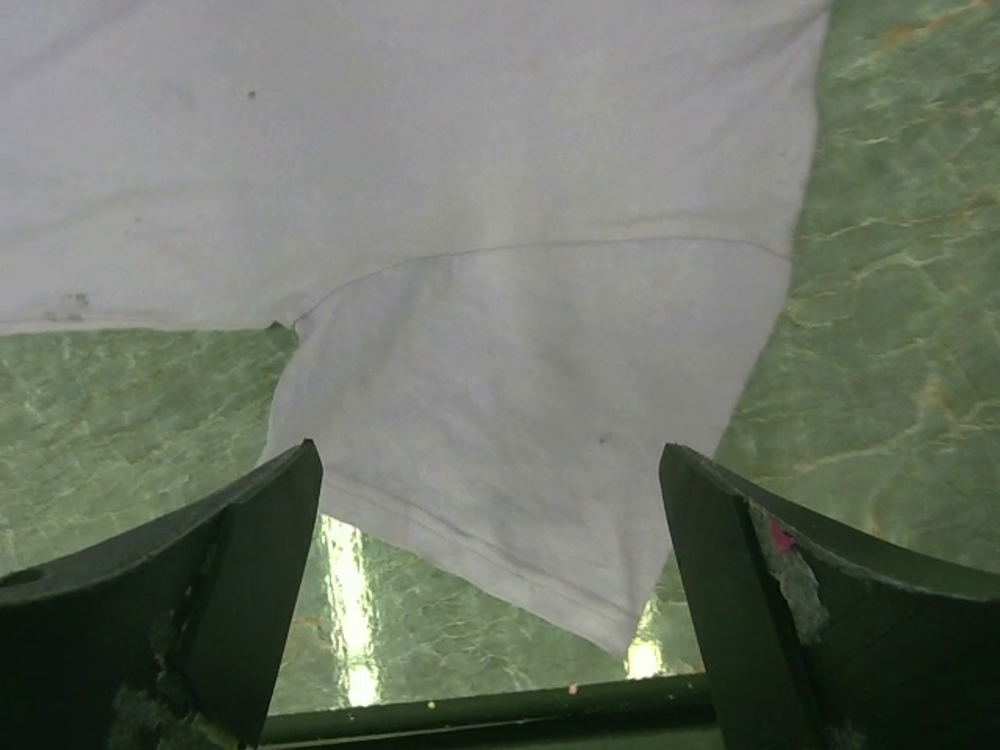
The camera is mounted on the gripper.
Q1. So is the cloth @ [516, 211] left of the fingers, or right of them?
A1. Right.

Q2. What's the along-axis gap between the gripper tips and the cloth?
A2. 0.158 m.

